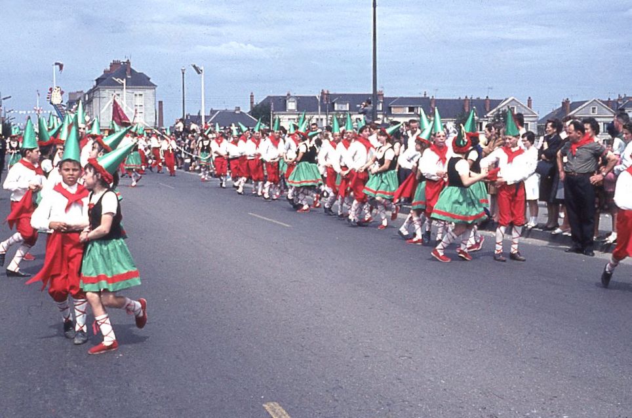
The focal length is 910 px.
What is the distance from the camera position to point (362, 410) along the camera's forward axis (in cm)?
550

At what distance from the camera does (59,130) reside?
40.9 ft

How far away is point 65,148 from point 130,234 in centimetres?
825

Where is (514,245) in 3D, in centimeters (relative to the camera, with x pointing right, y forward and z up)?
(273, 1248, -50)

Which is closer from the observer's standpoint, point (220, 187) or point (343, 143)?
point (343, 143)

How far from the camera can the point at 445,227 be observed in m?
14.1

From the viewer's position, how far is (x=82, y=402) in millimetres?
5684

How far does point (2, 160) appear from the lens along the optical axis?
85.7 feet

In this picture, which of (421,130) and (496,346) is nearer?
(496,346)

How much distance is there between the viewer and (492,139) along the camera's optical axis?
16.3m

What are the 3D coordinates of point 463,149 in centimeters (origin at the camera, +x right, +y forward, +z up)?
(192, 1180, 78)

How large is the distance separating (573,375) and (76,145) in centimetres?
412

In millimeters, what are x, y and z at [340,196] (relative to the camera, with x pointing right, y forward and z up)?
(493, 18219, 243)

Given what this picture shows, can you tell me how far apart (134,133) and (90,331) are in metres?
27.4

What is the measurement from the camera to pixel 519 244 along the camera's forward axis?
576 inches

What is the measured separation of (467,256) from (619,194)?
2988 millimetres

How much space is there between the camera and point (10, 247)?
13586mm

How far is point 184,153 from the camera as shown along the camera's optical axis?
50531 mm

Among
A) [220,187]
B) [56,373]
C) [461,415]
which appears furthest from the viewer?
[220,187]

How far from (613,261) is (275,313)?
4.00 meters

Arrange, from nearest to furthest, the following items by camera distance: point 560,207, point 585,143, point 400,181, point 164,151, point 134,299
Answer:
point 134,299 → point 585,143 → point 560,207 → point 400,181 → point 164,151

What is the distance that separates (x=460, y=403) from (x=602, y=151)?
8.59 metres

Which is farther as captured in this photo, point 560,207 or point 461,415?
point 560,207
